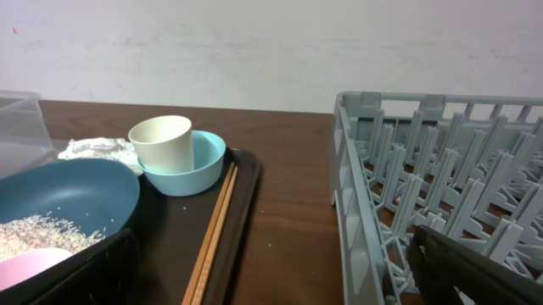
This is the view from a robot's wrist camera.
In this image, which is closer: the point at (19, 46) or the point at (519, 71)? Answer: The point at (519, 71).
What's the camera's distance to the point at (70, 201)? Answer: Approximately 34 cm.
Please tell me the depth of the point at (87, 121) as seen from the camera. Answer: Approximately 58 cm.
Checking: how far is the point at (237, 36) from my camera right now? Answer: Approximately 56 cm.
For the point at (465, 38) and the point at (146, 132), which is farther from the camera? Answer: The point at (465, 38).
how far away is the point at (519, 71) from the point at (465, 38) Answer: Approximately 13 cm.
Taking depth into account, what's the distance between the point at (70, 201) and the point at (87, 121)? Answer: Approximately 30 cm.
